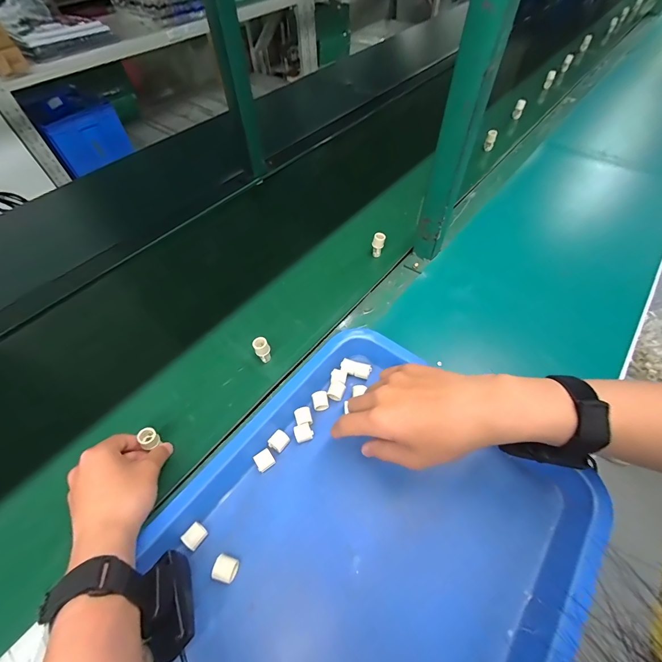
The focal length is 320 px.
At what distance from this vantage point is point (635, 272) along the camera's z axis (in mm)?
700

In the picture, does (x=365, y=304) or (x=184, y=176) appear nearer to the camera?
(x=365, y=304)

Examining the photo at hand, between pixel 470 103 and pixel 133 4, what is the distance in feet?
8.317

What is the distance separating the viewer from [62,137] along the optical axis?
1626mm

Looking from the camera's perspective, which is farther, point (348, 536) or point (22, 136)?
point (22, 136)

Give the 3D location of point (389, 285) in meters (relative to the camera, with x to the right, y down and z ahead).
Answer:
(0.097, -0.075, 0.540)

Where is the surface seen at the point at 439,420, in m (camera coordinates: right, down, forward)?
(0.088, 0.073, 0.265)

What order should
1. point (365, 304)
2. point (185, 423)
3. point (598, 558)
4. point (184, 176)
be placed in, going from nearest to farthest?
1. point (598, 558)
2. point (185, 423)
3. point (365, 304)
4. point (184, 176)

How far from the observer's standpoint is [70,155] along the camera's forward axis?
167.2 cm

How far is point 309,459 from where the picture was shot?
15.22 inches

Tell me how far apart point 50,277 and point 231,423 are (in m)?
0.840

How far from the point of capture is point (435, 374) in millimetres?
296

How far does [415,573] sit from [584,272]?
771 millimetres

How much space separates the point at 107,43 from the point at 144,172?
125.1 cm

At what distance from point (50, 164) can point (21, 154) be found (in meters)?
0.124

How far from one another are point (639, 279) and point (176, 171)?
1.300 m

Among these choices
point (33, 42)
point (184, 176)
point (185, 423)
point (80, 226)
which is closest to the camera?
point (185, 423)

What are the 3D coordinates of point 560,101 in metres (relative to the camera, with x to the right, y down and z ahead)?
(0.675, -0.675, 0.956)

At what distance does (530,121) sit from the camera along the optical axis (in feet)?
3.371

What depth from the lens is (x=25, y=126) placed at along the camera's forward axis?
1.509 metres

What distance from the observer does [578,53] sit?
47.35 inches

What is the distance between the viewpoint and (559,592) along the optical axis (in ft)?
0.970
